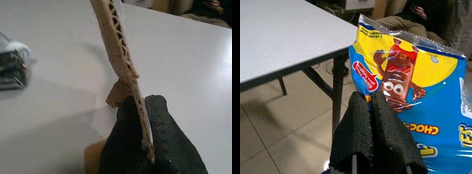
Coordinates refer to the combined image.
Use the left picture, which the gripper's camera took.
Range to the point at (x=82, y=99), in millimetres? approx. 195 mm
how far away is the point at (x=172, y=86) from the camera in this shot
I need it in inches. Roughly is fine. approx. 9 in
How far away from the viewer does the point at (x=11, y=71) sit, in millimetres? approx. 207 mm
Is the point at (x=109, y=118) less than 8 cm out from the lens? no
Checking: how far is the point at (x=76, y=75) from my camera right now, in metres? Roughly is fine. approx. 0.23 m
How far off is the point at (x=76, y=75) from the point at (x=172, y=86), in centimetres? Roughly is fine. approx. 12 cm
